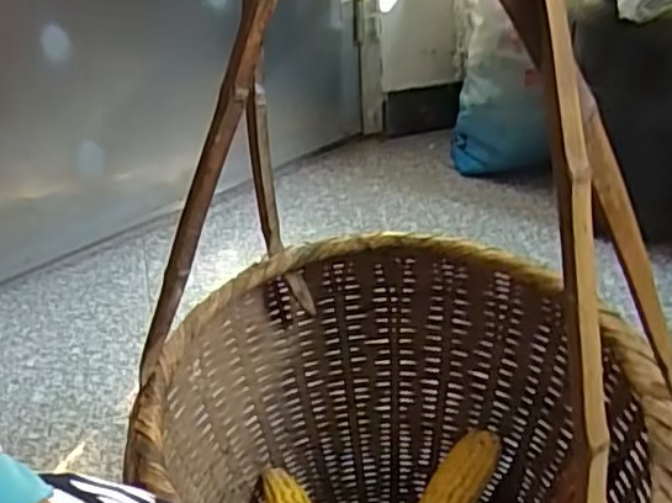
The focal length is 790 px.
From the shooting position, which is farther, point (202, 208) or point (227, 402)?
point (227, 402)

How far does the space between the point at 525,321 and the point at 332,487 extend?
0.27 meters

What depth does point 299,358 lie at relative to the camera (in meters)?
0.78

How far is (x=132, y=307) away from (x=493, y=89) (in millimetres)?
703

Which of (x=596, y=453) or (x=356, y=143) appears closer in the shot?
(x=596, y=453)

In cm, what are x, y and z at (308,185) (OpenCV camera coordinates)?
(-5.0, -11.3, 140.2)

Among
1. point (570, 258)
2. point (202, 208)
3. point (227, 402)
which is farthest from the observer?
point (227, 402)

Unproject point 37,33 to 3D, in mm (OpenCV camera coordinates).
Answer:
(-405, -292, 1068)

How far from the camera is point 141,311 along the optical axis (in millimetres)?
1115

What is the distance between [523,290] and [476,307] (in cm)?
5.4

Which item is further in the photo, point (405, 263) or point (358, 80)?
point (358, 80)

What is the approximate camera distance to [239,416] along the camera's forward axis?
2.437 ft

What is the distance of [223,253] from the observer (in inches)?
49.91

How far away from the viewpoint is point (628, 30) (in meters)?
1.09

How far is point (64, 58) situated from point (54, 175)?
282mm

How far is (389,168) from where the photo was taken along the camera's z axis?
4.813ft

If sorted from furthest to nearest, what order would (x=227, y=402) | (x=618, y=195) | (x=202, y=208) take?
(x=227, y=402) > (x=202, y=208) > (x=618, y=195)

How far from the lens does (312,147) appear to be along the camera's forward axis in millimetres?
1487

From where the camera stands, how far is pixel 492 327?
2.466 ft

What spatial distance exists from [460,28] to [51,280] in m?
0.81

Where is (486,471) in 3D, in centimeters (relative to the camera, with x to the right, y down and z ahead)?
(14.0, 20.6, 73.3)

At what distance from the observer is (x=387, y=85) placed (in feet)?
5.08

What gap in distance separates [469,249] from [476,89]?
2.532ft
